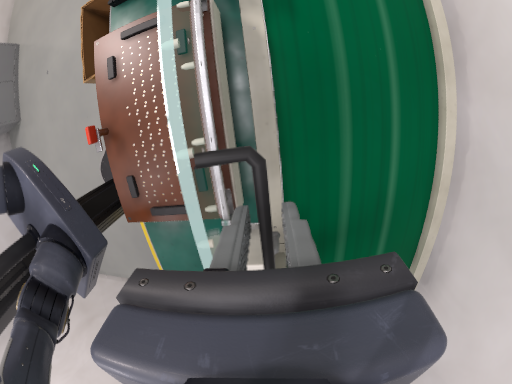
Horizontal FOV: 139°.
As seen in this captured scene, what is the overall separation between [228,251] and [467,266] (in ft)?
2.334

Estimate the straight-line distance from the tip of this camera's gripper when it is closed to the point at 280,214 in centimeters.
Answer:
29.9

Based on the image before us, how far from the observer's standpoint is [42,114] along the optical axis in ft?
3.529

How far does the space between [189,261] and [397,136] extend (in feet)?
1.949

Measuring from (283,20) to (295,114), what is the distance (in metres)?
0.197

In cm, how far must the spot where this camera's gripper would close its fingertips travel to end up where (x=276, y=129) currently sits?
26.8

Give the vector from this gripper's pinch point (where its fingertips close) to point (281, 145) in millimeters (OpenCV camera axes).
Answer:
(43, -110, 247)

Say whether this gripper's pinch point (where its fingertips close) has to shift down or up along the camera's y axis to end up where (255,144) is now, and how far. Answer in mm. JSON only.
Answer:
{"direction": "up", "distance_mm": 110}

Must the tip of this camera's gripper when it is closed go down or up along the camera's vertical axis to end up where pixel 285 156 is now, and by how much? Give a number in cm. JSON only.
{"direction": "up", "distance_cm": 8.9}

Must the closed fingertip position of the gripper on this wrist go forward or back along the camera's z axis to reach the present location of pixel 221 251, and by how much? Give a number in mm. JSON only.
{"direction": "back", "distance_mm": 55}

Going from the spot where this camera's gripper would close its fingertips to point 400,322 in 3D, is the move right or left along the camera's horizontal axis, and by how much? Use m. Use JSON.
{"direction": "right", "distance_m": 0.032}

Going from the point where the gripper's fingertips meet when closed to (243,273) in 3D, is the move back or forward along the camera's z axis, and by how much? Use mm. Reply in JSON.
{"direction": "back", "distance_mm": 89}

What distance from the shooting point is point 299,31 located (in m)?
0.321

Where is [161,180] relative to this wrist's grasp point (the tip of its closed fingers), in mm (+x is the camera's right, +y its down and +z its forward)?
(-176, -38, 189)

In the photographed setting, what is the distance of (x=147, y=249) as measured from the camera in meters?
1.474

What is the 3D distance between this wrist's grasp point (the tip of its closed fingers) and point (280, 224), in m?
0.312

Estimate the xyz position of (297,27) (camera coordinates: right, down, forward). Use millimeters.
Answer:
(80, -318, 318)

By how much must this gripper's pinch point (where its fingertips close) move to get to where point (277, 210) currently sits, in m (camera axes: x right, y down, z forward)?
(0.039, 0.022, 0.291)

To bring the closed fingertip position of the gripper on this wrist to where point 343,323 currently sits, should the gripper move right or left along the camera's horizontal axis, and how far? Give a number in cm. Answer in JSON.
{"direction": "right", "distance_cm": 1.6}

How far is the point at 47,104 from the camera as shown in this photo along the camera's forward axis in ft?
3.431
